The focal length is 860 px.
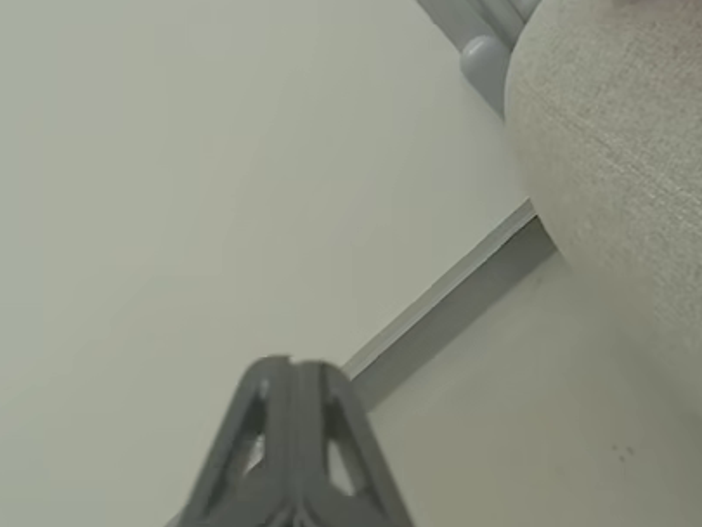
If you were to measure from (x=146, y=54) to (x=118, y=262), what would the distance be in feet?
0.62

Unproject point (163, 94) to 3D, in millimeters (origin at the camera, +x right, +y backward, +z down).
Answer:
(-156, -708, -141)

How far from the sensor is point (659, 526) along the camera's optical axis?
0.61m

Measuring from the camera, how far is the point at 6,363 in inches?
30.55

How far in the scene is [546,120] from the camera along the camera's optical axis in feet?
1.42

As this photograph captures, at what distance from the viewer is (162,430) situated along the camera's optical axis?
2.780ft

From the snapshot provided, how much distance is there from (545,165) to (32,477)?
638 mm

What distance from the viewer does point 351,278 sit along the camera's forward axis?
82.3cm

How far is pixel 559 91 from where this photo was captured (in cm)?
42.1

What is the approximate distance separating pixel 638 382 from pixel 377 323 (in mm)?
257

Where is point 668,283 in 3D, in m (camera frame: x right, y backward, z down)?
(0.120, -0.334, 0.009)

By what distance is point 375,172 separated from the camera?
783 mm

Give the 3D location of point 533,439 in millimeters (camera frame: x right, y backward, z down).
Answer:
(155, -736, 152)

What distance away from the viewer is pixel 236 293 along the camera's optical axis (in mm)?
803

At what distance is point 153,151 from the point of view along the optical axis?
726 millimetres
